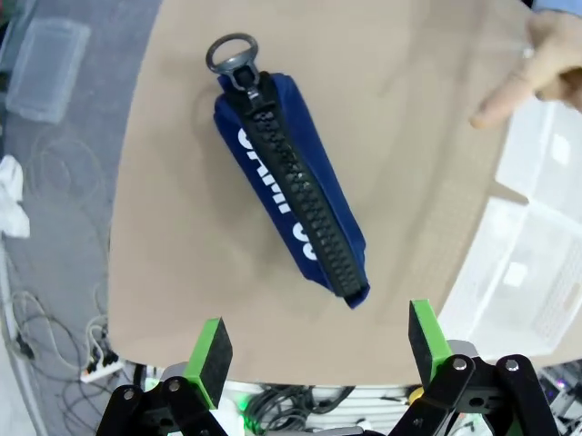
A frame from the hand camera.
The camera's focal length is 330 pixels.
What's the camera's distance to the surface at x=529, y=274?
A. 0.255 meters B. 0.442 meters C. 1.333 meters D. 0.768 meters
B
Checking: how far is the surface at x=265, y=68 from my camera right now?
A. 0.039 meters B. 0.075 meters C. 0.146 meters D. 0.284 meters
D
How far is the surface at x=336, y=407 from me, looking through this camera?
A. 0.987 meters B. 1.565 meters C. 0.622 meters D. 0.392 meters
C
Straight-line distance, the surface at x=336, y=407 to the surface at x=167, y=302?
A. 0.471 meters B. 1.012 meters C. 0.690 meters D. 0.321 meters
A
